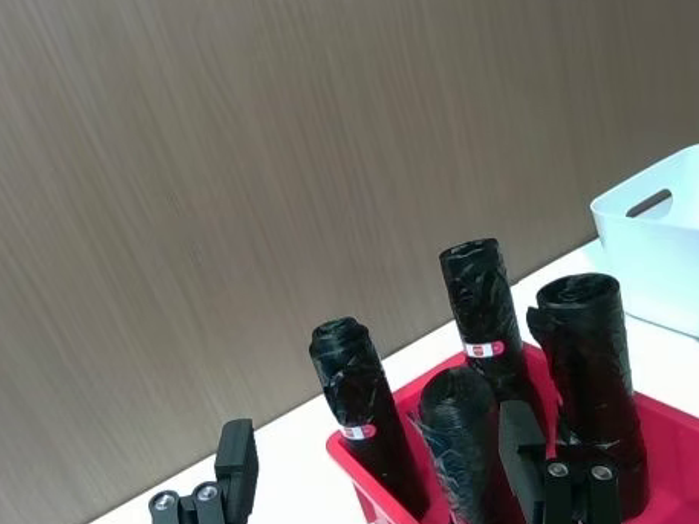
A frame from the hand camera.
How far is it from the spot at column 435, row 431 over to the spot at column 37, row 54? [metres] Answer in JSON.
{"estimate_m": 0.41}
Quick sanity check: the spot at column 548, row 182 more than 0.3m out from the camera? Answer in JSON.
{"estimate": true}
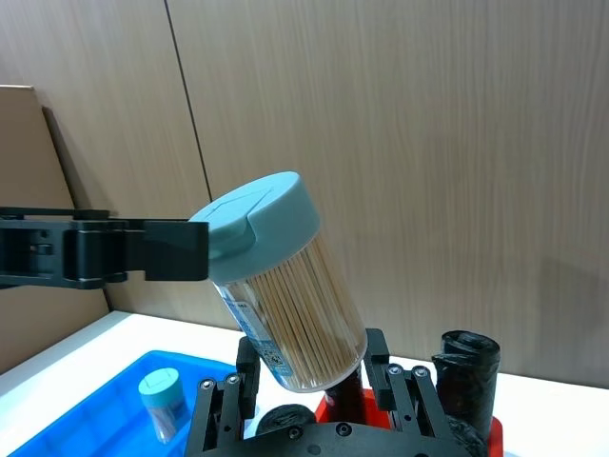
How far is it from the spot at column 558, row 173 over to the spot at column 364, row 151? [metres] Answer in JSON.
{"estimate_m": 0.22}
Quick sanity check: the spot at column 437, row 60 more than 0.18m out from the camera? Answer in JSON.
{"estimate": true}
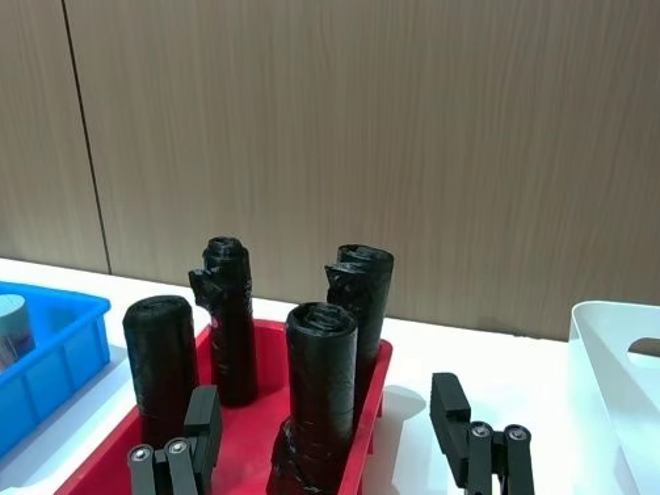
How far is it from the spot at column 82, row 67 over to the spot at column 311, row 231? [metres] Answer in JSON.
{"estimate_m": 0.36}
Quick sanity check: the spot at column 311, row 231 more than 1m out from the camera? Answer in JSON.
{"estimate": false}
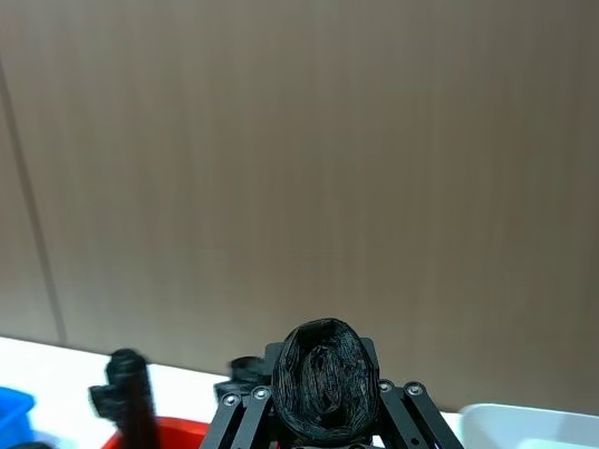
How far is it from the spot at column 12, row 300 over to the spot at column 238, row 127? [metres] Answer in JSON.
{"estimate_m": 0.51}
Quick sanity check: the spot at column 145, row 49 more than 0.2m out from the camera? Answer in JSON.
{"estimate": true}
